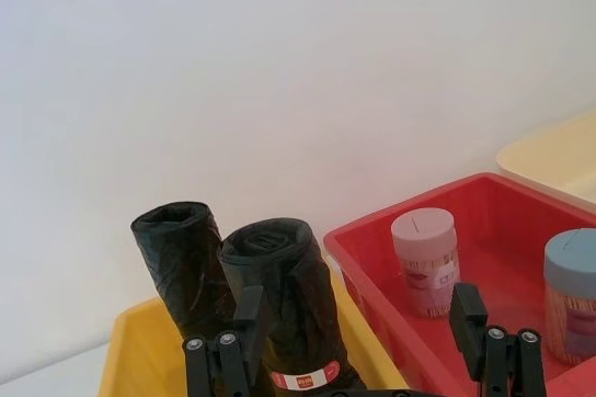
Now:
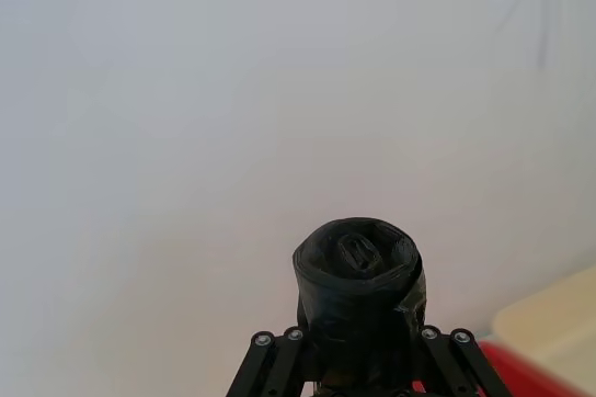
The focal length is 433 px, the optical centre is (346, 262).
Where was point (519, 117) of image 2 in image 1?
out of view
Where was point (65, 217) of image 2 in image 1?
[63, 46]
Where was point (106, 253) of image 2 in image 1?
[109, 85]
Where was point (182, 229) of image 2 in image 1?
[178, 61]
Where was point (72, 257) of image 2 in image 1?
[78, 88]
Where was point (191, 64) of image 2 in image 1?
out of view
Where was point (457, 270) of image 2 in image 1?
[470, 114]
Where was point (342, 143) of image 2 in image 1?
out of view
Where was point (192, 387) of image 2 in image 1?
hidden
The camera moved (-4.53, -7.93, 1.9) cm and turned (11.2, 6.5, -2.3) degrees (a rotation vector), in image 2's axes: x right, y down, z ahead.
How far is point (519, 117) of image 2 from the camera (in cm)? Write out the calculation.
Same point in image 1: out of view, so can't triangulate
Depth ≈ 52.3 cm
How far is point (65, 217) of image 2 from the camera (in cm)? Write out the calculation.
Same point in image 1: (63, 46)
Lens distortion: small
Corrected for the turn = (63, 46) rotated by (-11.2, -6.5, 2.3) degrees = (21, 119)
Shift in y = 119 - 217 = -98 px
Pixels from centre = 119 - 262 = -143 px
Depth = (focal length × move down - pixels from centre × move ahead) / shift = (433 × (-7.93) - (-143) × 1.9) / (-98) = (-3433.69 - (-271.7)) / (-98) = -3161.99 / (-98) = 32.3 cm
